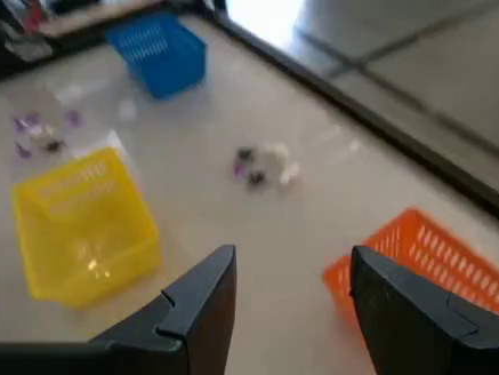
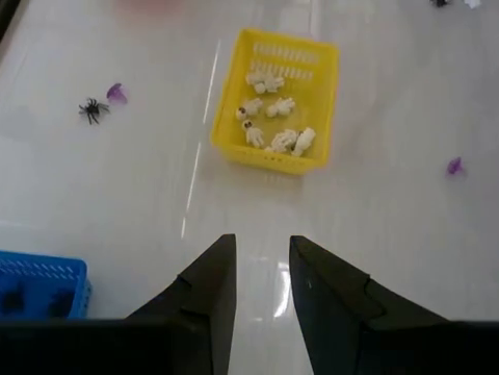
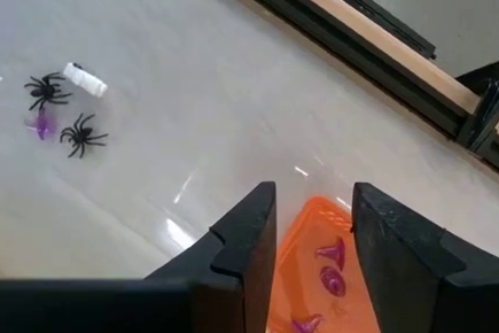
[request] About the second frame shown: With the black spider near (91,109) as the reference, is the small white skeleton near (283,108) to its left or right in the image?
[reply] right
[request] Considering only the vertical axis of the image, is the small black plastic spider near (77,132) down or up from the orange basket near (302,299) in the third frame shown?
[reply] up
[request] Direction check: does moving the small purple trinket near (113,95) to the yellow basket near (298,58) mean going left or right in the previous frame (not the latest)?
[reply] right
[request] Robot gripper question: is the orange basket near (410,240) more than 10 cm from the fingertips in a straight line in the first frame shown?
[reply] yes
